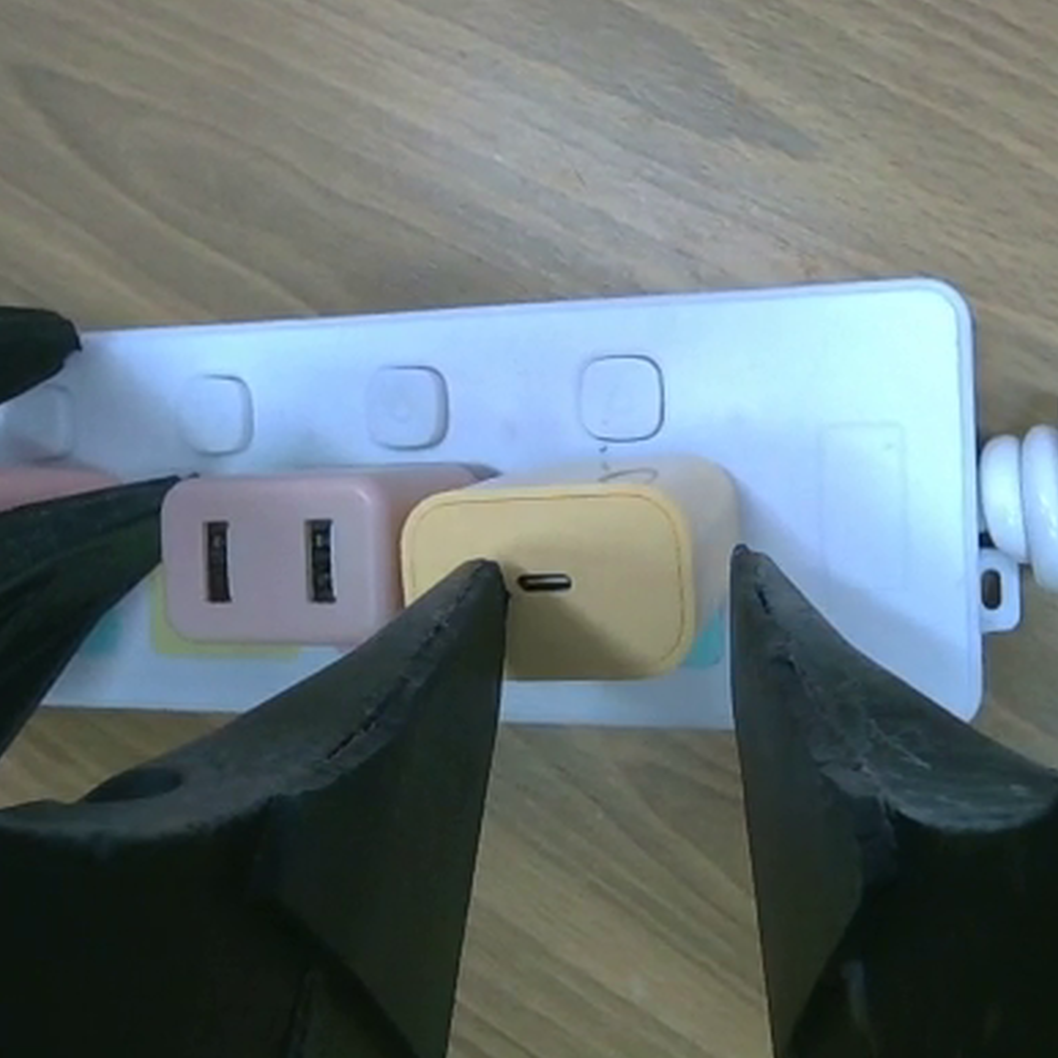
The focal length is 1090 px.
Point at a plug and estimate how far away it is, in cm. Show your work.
Pixel: (274, 559)
Edge pixels: (316, 475), (324, 644)
Apparent span = √((324 − 316)² + (644 − 475)²) = 169 px
True span ≈ 2.5 cm
Depth = focal length × true span / apparent span = 1090 × 2.5 / 169 = 16.1 cm
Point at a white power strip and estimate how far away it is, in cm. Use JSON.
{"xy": [832, 395], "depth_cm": 18.9}
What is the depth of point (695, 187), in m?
0.225
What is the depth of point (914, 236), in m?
0.215
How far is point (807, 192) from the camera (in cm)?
22.0
